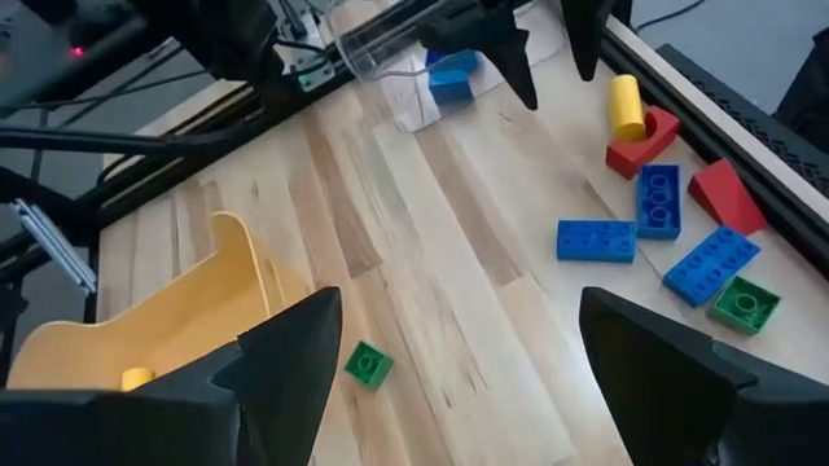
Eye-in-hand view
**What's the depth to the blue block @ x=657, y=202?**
358 mm

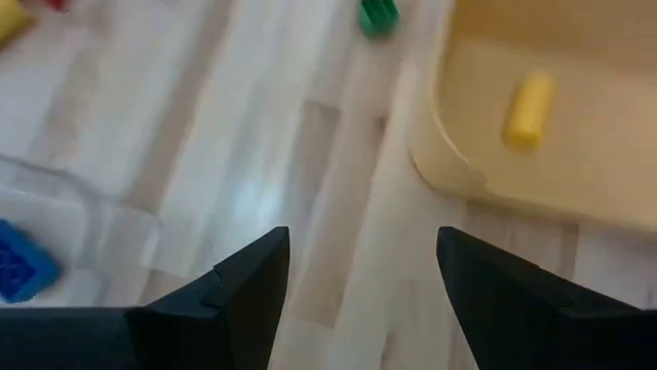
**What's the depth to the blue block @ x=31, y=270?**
254 mm

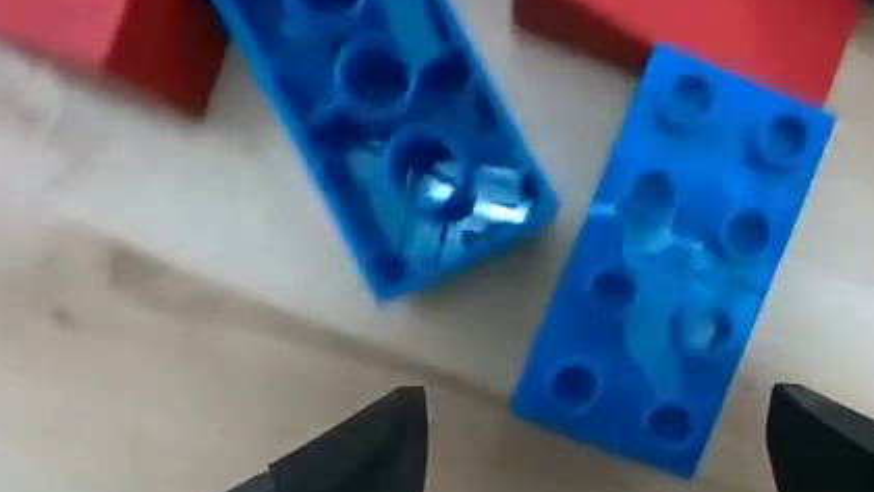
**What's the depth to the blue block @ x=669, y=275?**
105 mm

